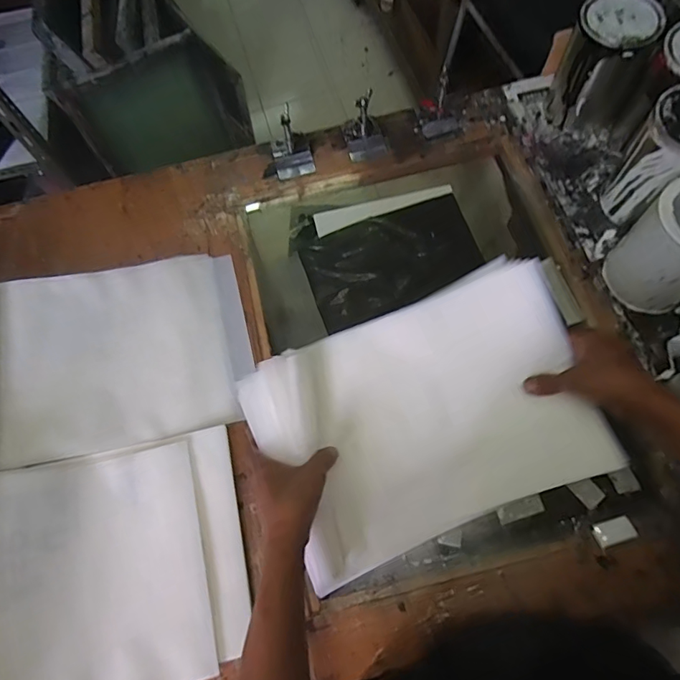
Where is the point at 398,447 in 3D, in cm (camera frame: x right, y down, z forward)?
(7.0, 12.9, 57.6)

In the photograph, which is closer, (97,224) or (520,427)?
(520,427)

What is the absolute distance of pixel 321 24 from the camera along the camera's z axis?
6.112 ft

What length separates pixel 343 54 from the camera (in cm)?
184.3

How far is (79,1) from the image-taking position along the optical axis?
4.203ft

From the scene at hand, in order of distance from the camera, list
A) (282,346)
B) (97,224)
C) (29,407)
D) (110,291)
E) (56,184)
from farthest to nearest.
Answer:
(56,184) > (282,346) > (97,224) > (110,291) > (29,407)

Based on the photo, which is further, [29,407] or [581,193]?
[581,193]

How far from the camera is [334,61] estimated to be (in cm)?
184.5

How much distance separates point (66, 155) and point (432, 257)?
4.114ft

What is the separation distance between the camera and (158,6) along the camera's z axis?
144.2cm

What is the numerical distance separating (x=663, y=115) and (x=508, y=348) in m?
0.320

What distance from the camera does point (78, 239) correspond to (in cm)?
72.2

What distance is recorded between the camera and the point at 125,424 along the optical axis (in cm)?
59.1

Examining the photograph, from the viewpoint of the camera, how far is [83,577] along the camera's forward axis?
19.98 inches

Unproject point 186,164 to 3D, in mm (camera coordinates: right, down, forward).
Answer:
(-244, -280, 763)

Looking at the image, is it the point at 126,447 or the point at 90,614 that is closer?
the point at 90,614

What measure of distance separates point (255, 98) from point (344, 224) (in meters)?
1.409

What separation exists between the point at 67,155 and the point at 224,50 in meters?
0.898

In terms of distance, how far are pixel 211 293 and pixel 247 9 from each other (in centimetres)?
176.2

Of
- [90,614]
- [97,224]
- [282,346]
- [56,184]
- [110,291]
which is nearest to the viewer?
[90,614]

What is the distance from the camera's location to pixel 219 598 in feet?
1.703

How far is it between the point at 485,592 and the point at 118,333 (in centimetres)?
55.5

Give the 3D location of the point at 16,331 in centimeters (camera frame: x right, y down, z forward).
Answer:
(-41.2, -1.1, 60.9)
